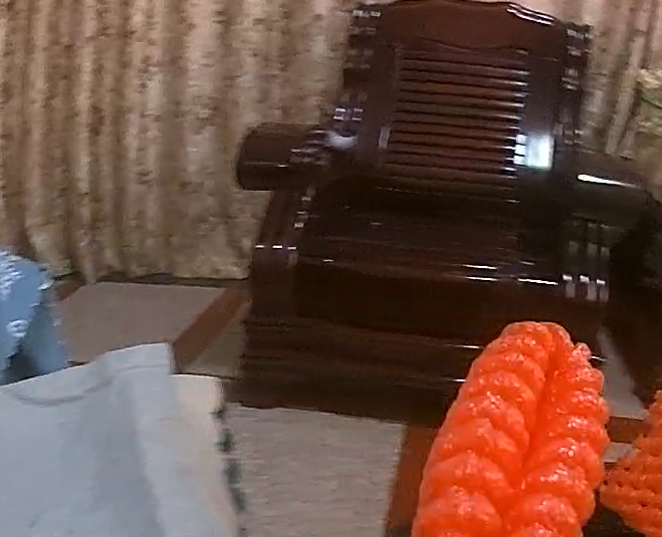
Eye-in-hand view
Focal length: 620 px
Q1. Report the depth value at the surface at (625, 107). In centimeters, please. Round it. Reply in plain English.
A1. The surface at (625, 107) lies at roughly 176 cm from the camera.

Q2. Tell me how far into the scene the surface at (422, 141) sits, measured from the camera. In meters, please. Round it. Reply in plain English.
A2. Measured from the camera, the surface at (422, 141) is 1.79 m away.

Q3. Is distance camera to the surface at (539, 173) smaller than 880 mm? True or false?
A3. false

